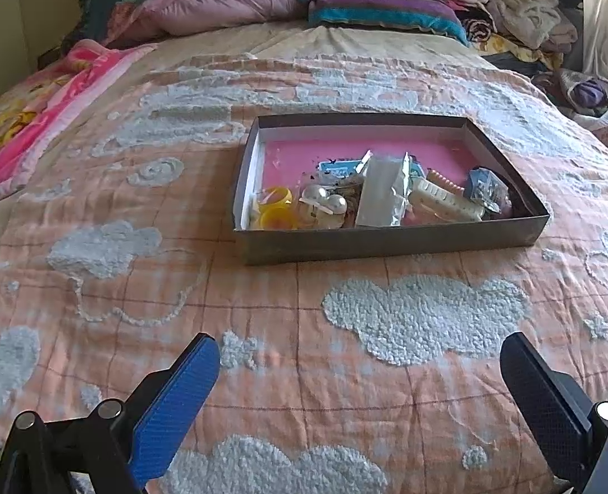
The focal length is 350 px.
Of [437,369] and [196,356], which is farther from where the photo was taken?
[437,369]

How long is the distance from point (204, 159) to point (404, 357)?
339 millimetres

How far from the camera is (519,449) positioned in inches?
7.32

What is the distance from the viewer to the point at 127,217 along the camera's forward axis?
0.35m

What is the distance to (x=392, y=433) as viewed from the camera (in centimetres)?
20.3

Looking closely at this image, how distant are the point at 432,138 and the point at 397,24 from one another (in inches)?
35.97

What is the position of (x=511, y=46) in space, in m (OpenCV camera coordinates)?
(1.033, -1.054, 1.331)

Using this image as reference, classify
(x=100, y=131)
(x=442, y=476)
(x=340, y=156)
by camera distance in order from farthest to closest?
1. (x=100, y=131)
2. (x=340, y=156)
3. (x=442, y=476)

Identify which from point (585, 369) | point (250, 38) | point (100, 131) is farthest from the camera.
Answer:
point (250, 38)

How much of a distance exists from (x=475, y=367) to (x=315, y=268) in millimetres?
155

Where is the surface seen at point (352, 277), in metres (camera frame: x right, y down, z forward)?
(0.041, 0.026, 0.291)

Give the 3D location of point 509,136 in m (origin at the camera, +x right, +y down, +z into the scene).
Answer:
(0.336, -0.187, 0.480)

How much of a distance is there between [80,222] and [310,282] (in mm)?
290

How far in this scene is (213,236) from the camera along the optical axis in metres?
0.33

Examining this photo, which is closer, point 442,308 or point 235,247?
point 442,308

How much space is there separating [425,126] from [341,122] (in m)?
0.12

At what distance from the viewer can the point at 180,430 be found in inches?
3.35

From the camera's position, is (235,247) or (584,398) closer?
(584,398)

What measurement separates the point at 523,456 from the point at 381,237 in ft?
0.71

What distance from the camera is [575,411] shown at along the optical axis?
5.7 centimetres

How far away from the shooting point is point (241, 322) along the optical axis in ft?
0.86

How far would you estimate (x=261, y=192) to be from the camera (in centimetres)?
36.9

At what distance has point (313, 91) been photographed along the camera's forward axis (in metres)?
0.59
